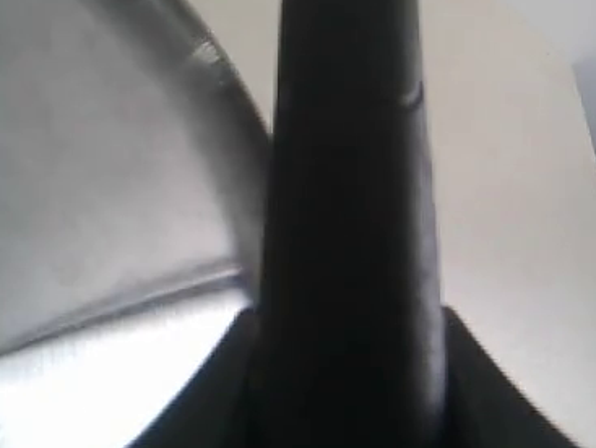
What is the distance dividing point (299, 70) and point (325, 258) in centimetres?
2.5

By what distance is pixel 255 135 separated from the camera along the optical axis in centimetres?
28.2

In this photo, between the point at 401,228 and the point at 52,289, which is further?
the point at 52,289

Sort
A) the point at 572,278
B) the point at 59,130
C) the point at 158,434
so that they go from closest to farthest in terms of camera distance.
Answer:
the point at 158,434 < the point at 59,130 < the point at 572,278

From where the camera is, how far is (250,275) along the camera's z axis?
0.28 meters

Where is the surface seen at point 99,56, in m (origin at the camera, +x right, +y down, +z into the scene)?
(-0.058, -0.049, 0.235)

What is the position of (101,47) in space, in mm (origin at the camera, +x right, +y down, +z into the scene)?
(-58, -52, 236)

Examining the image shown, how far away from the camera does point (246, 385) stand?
0.299 ft

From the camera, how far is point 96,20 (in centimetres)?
23.5

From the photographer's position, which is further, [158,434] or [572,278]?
[572,278]

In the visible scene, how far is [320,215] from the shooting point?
8.8 centimetres

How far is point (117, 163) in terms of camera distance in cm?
23.4

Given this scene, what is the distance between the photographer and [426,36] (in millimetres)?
514

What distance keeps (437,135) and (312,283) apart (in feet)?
1.34

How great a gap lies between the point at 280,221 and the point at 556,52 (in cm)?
81.8

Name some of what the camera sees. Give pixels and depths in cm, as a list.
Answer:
- dark handle (348, 169): 9.0 cm

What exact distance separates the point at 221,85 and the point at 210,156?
0.03 meters

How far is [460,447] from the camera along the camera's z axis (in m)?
0.08
